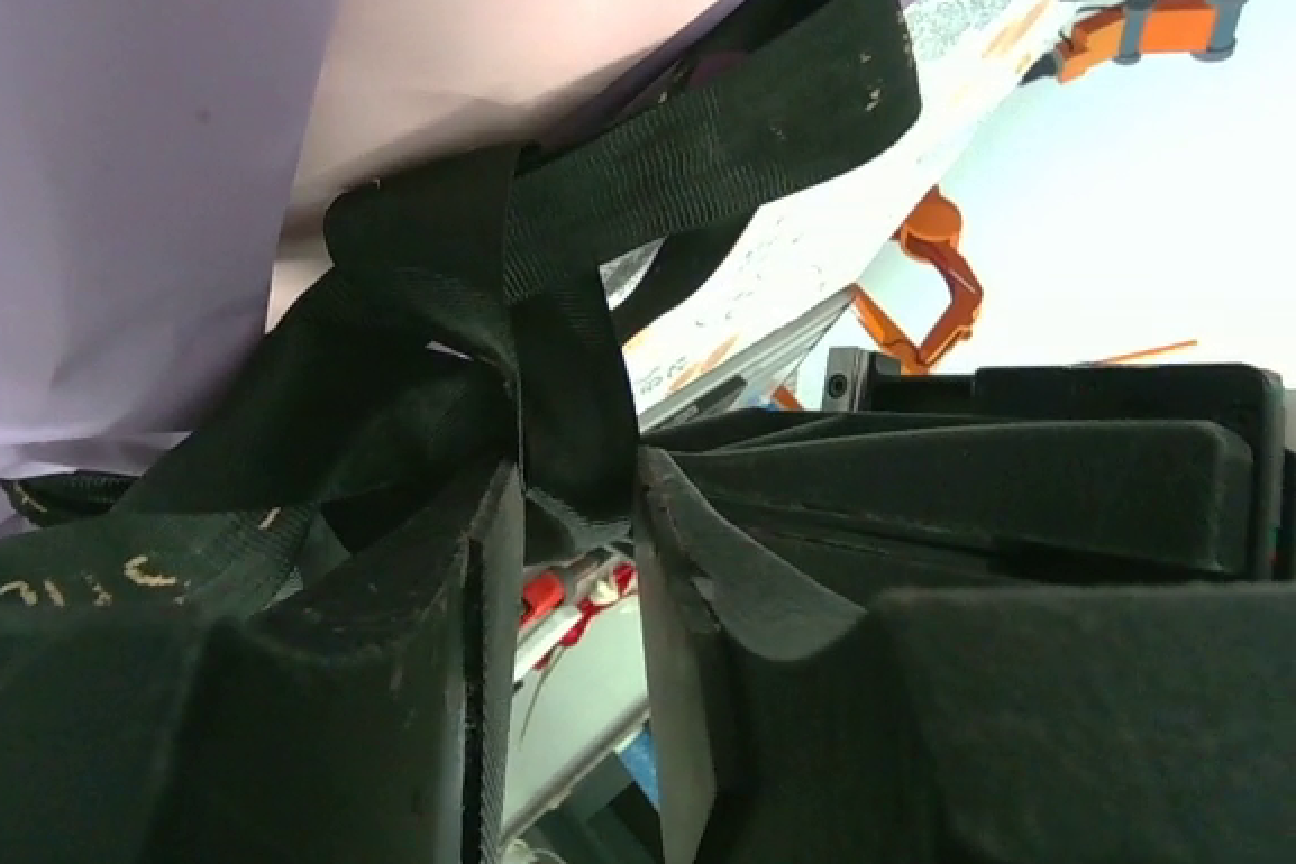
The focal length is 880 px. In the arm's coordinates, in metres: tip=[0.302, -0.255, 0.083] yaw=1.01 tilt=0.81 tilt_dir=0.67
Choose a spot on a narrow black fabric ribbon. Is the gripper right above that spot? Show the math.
Narrow black fabric ribbon: pixel (454, 344)
Where the gripper would land: (576, 457)
Error right in the picture ≈ -0.007 m
Error up in the picture ≈ 0.025 m
Picture right, in the arm's axes = (cos(yaw), sin(yaw)) = (cos(1.01), sin(1.01)) = (0.532, 0.847)
Picture up, in the arm's axes = (-sin(yaw), cos(yaw)) = (-0.847, 0.532)
Move = error right * picture right + error up * picture up = -0.007 * (0.532, 0.847) + 0.025 * (-0.847, 0.532) = (-0.025, 0.007) m
New position = tip + move = (0.302, -0.255) + (-0.025, 0.007) = (0.277, -0.248) m
Length of the move = sqrt((-0.025)^2 + 0.007^2) = 0.026 m
Lined up (within 0.02 m)? 0.026 >= 0.02, so no
